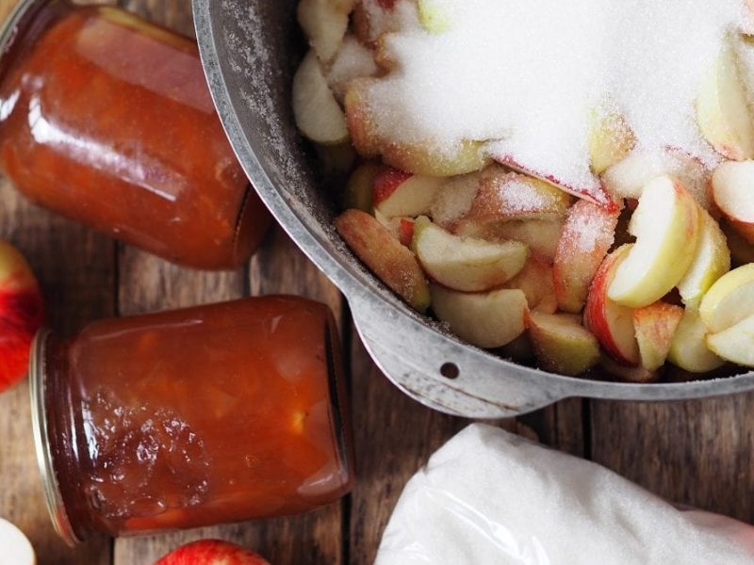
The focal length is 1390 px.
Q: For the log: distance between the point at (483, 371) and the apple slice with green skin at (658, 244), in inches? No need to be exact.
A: 3 inches.
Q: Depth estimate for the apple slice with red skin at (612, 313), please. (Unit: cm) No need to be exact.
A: 56 centimetres.
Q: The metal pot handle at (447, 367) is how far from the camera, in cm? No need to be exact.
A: 52 centimetres.
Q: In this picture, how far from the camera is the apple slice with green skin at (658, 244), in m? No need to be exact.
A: 0.54 metres.
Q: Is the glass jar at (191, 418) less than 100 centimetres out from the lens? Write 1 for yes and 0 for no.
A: 1
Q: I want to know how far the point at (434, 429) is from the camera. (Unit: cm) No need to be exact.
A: 65 centimetres.
